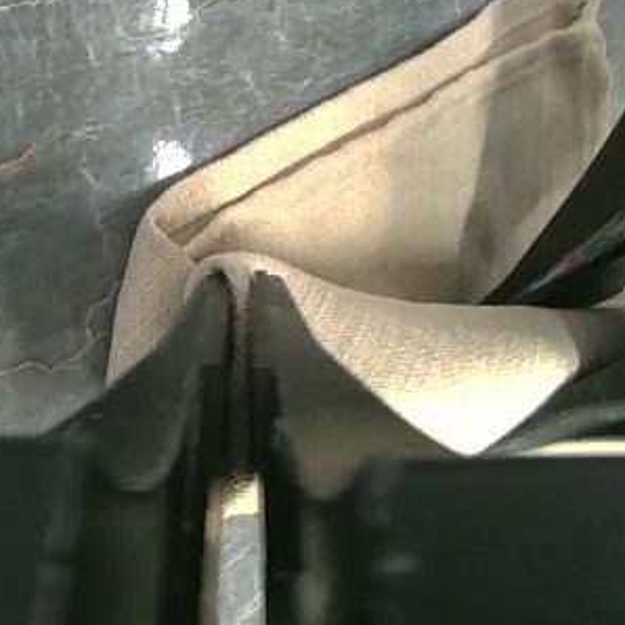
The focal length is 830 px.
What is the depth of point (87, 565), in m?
0.032
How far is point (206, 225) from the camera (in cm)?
16.9
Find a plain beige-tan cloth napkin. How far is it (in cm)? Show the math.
Location: (393, 202)
Edge pixels: (322, 104), (507, 431)
Span in pixels = sqrt((507 - 322)^2 + (431 - 104)^2) = 376 px
Physical span ≈ 8.7 cm
Distance from the camera = focal length * physical span / span in pixels = 830 * 8.7 / 376 = 19.2 cm
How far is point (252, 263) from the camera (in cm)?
16.4
